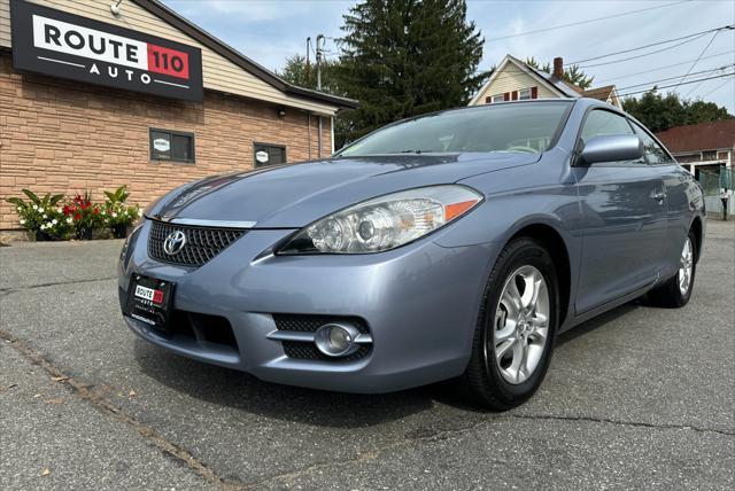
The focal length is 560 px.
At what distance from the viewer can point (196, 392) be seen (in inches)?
95.1

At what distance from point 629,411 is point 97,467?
2057 mm

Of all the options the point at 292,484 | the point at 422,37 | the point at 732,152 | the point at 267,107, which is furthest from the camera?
the point at 732,152

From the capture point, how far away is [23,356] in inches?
115

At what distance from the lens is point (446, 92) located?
92.0 ft

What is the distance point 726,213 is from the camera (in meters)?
18.9

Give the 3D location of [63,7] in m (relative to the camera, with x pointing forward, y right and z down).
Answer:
(8.98, -4.88, -3.83)

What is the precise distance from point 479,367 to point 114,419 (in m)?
1.42

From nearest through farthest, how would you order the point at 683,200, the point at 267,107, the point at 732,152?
the point at 683,200 < the point at 267,107 < the point at 732,152

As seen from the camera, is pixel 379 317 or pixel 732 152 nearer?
pixel 379 317

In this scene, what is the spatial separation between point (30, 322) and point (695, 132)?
168 feet

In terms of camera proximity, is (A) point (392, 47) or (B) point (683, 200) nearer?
(B) point (683, 200)

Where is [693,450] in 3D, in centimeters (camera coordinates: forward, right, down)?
(204, 119, 75)

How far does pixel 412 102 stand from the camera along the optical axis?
2719 cm

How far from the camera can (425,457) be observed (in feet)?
6.32

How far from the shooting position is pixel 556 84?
30.0 metres

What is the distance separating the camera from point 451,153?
2.79 m

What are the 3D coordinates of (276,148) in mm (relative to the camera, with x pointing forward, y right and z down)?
(13016, -2126, -2260)

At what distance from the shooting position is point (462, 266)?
1.98 m

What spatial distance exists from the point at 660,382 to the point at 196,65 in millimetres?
10260

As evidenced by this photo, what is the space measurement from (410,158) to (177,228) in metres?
1.11

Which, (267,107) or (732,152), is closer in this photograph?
(267,107)

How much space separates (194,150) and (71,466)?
10.1 m
